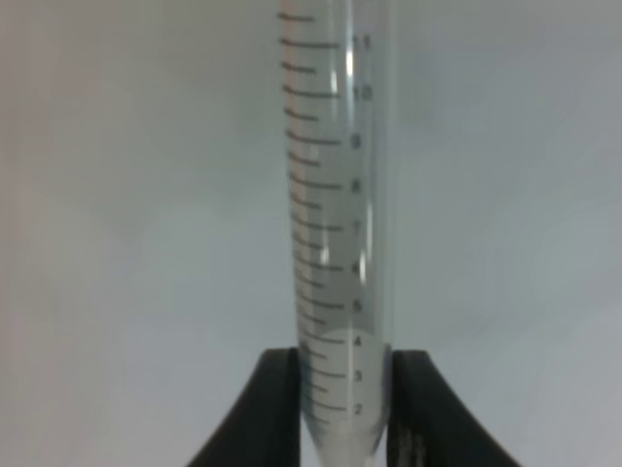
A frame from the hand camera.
Tell me the distance between the camera and the surface at (x=410, y=41).
Answer: It's about 20.4 cm away.
Estimate the distance between the camera and the surface at (x=245, y=6).
Answer: Somewhere near 20.3 cm.
Distance of the surface at (x=621, y=295) from the lens?
Answer: I'd estimate 22.2 cm.
